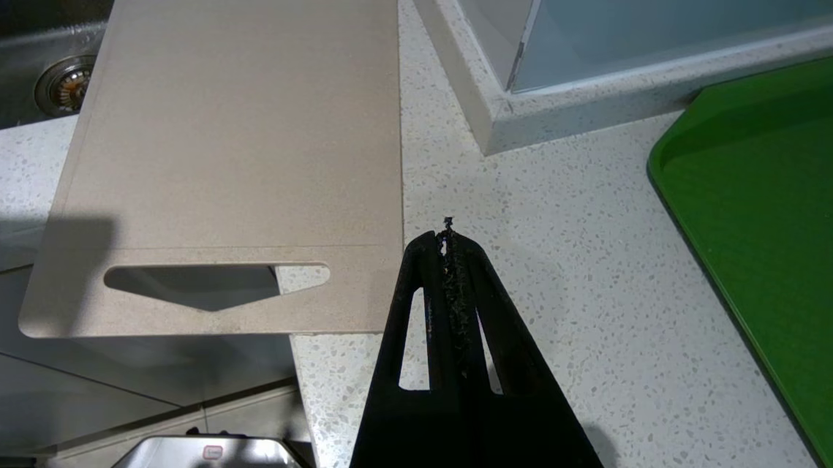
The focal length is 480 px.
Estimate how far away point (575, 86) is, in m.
0.336
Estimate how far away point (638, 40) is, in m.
0.317
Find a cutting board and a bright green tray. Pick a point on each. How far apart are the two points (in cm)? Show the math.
Cutting board: at (235, 147), depth ≈ 35.9 cm
Bright green tray: at (784, 220), depth ≈ 34.3 cm
Offset across the image ≈ 41.1 cm
Depth offset = 35.9 − 34.3 = 1.6 cm
Straight-line distance = √(offset across the image² + depth offset²) = √(41.1² + 1.6²) = 41.1 cm
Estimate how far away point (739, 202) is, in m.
0.349
